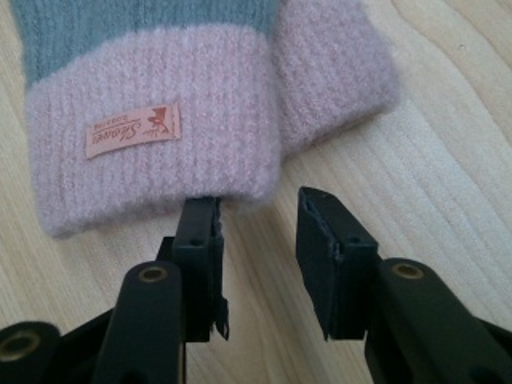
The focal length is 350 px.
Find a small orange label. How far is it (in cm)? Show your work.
Location: (144, 125)
Opposite edges: (128, 112), (135, 144)
Size in the image = √((135 − 128)² + (144 − 112)²) = 33 px
Physical size ≈ 1.1 cm
Distance = focal length × physical size ÷ size in the image = 350 × 1.1 ÷ 33 = 11.7 cm
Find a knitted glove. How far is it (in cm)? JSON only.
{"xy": [149, 56], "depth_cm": 11.2}
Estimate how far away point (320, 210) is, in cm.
8.4
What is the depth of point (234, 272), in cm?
12.5
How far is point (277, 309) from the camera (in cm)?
12.3
